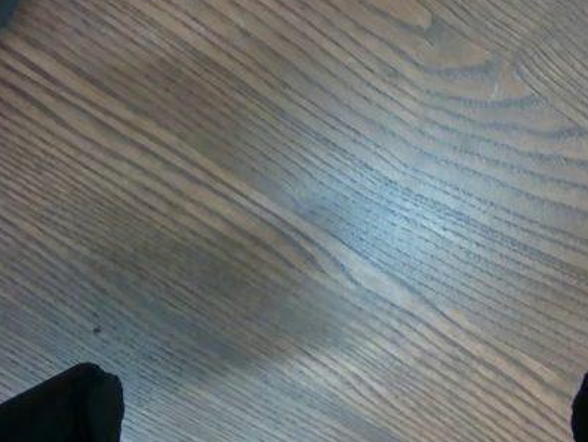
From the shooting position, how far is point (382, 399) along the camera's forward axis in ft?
0.812

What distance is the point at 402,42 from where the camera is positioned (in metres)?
0.237

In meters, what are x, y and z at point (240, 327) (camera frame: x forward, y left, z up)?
(0.241, 0.026, -0.052)

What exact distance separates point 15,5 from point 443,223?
223 millimetres

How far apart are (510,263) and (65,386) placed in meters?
0.224

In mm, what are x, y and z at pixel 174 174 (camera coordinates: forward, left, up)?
(234, 56, 22)

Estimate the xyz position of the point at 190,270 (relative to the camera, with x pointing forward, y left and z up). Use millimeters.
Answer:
(237, 49, -24)

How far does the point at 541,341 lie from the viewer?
0.825 feet

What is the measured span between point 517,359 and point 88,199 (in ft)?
0.767

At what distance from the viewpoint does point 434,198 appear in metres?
0.243

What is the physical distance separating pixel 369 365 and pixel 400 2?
0.606ft

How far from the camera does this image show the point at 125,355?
0.780 ft

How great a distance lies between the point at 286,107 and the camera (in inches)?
9.27

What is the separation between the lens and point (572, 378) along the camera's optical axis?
254 millimetres

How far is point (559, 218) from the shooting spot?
0.814 ft

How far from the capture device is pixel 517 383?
0.252 meters

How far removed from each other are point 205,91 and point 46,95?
70 millimetres

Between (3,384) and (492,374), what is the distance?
24.2cm
